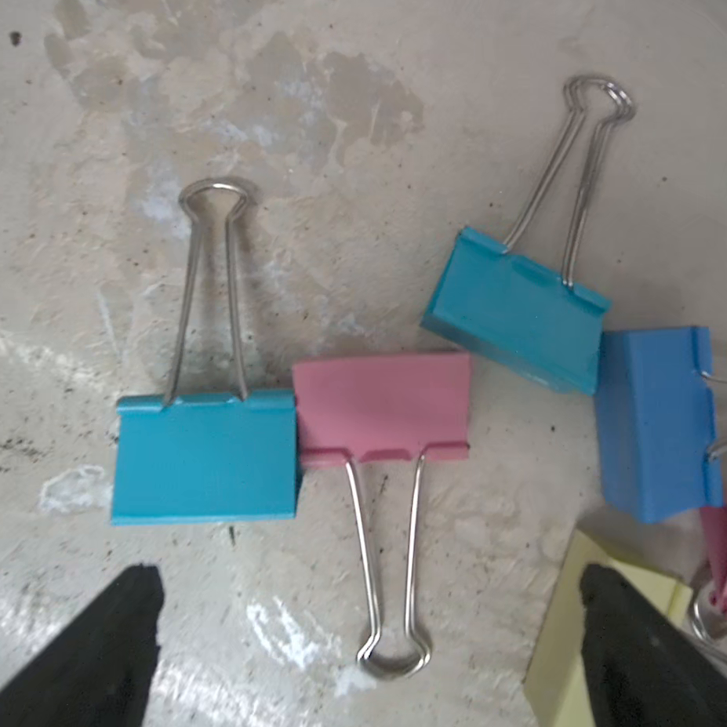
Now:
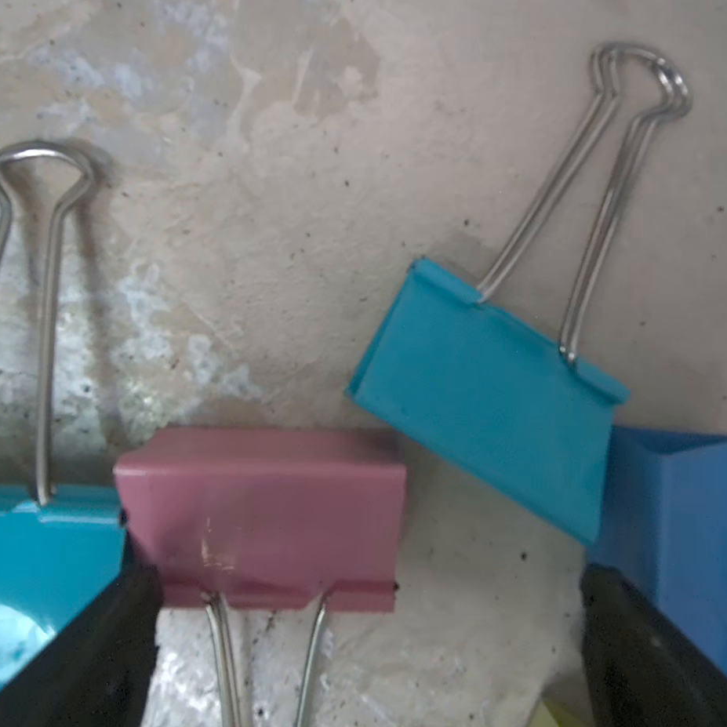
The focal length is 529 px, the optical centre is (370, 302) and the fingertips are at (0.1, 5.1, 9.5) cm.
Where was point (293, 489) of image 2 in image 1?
[399, 376]
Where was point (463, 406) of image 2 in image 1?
[501, 318]
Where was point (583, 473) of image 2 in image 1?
[584, 359]
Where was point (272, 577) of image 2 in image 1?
[388, 443]
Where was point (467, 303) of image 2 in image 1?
[497, 254]
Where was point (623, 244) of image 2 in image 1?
[598, 208]
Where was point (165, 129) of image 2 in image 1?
[288, 164]
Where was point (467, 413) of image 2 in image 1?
[504, 322]
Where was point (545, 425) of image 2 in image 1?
[556, 329]
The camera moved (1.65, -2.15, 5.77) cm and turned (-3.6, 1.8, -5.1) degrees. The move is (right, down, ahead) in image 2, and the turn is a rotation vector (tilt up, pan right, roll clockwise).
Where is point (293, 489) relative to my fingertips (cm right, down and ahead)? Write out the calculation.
In image 1: (399, 376)
Lens distortion: small
With the camera's turn undone = (399, 376) rotated by (3.6, -1.8, 5.1) degrees = (377, 344)
Disparity in y = 344 - 489 = -145 px
Pixels from centre = 344 - 302 = 42 px
Depth = (focal length * move down - pixels from centre * move ahead) / disparity = (529 * (-2.15) - 42 * 5.77) / (-145) = (-1137.35 - 242.34) / (-145) = -1379.69 / (-145) = 9.5 cm
Right of the camera: about -1.4 cm
Down from the camera: about 3.1 cm
Offset = (right, down, depth) - fingertips = (-1.4, 3.1, 9.5) - (0.1, 5.1, 9.5) = (-1.5, -2.0, 0.0) cm
Would the fingertips close on that exact spot? maybe
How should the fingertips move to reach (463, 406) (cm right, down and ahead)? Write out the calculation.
In image 1: (501, 318)
Lens distortion: small
With the camera's turn undone = (501, 318) rotated by (3.6, -1.8, 5.1) degrees = (483, 296)
Disparity in y = 296 - 406 = -110 px
Pixels from centre = 296 - 302 = -6 px
Depth = (focal length * move down - pixels from centre * move ahead) / disparity = (529 * (-2.15) - (-6) * 5.77) / (-110) = (-1137.35 - (-34.62)) / (-110) = -1102.73 / (-110) = 10.0 cm
Right of the camera = (x - centre x) * depth / focal length = (463 - 370) * 10.0 / 529 = 1.8 cm
Down from the camera = (y - centre y) * depth / focal length = (406 - 302) * 10.0 / 529 = 2.0 cm
Offset = (right, down, depth) - fingertips = (1.8, 2.0, 10.0) - (0.1, 5.1, 9.5) = (1.7, -3.1, 0.5) cm
Would the fingertips close on that exact spot? no
